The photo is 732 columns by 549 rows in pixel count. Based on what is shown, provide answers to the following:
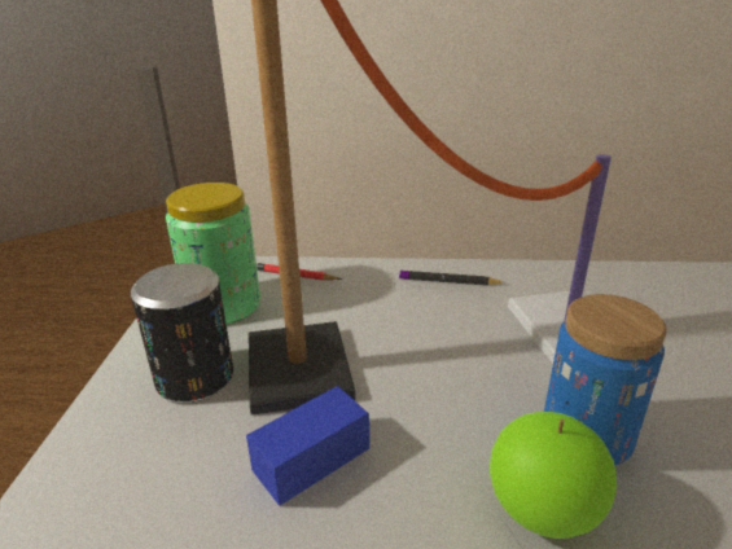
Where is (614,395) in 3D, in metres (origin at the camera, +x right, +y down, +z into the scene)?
(0.176, 0.086, 0.386)

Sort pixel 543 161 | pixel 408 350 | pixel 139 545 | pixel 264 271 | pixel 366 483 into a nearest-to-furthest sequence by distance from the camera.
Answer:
pixel 139 545
pixel 366 483
pixel 408 350
pixel 264 271
pixel 543 161

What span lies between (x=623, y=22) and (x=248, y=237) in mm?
715

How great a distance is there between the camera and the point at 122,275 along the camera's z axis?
2171 mm

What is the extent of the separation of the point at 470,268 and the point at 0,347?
1.716 metres

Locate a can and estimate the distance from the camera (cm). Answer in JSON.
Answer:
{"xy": [184, 330], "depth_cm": 45.4}

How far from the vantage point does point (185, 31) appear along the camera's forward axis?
100.80 inches

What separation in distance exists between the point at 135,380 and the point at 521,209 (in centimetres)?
76.5

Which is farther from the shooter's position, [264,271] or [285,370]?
[264,271]

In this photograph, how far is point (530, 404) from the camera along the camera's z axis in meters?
0.488

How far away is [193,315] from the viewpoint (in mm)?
452

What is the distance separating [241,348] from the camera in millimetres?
564

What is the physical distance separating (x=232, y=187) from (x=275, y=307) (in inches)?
5.80

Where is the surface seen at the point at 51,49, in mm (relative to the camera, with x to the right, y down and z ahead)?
(-1343, -959, 2278)

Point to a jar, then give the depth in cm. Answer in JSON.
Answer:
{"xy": [608, 368], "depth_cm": 37.7}

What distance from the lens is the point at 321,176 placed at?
102.4 centimetres

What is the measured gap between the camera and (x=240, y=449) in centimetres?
44.6

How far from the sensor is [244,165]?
3.348ft

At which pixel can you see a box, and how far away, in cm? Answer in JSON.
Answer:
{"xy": [308, 443], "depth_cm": 39.9}
